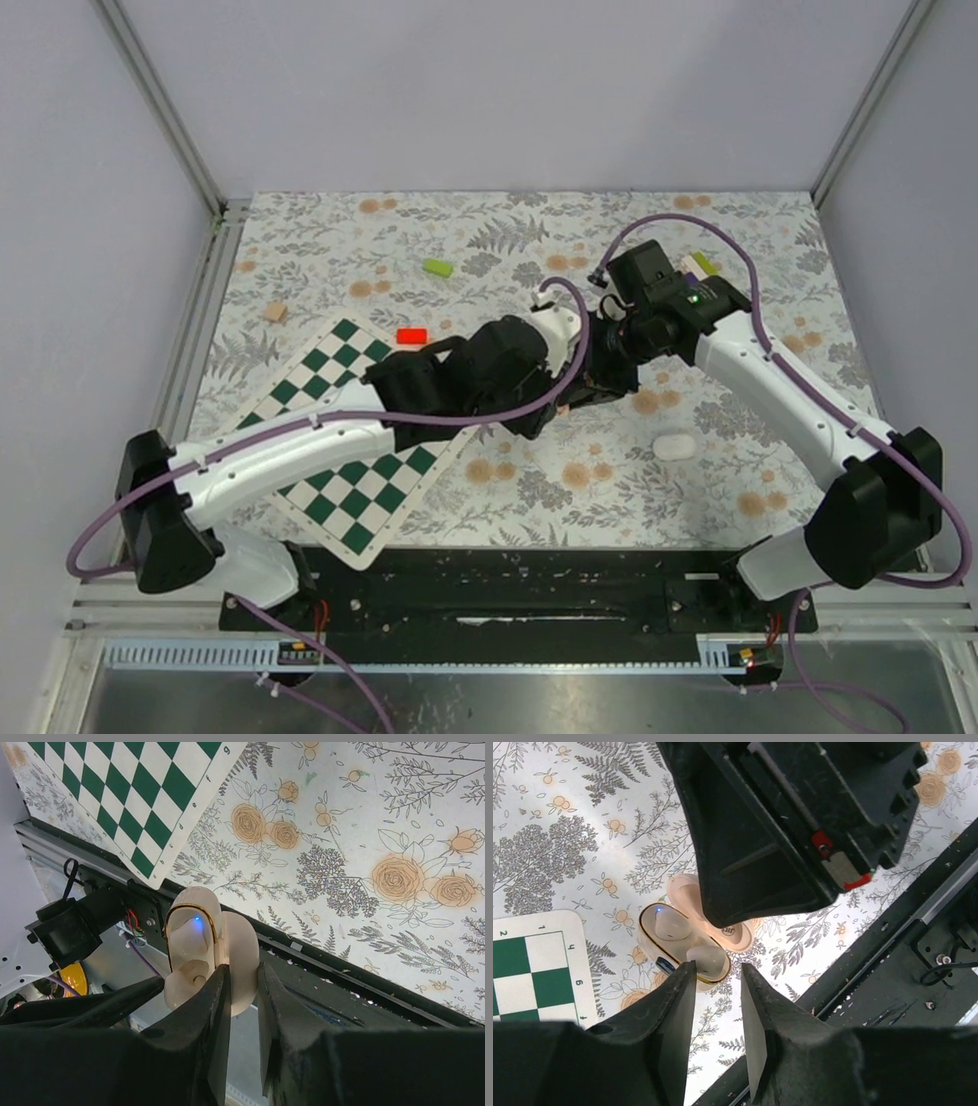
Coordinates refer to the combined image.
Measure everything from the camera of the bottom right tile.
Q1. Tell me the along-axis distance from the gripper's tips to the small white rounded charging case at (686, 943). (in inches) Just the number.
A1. 0.6

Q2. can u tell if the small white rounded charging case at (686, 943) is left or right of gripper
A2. left

